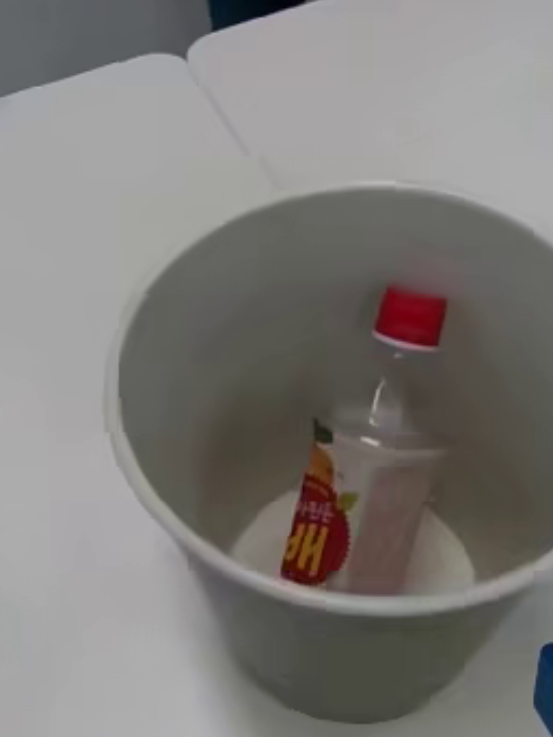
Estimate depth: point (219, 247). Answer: About 39.2 cm.
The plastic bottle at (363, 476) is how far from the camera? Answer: It's roughly 38.3 cm from the lens.
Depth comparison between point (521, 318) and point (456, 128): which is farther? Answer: Looks like point (456, 128).
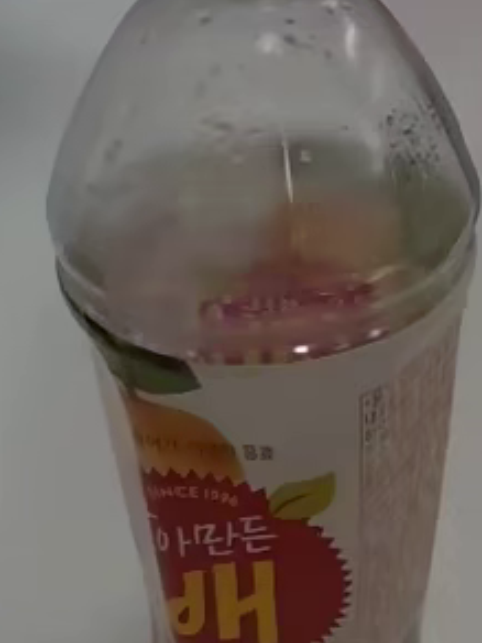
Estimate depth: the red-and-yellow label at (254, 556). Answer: About 14.7 cm.
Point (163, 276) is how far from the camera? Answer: It's roughly 11.7 cm from the lens.
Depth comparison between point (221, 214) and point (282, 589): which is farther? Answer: Looks like point (282, 589).
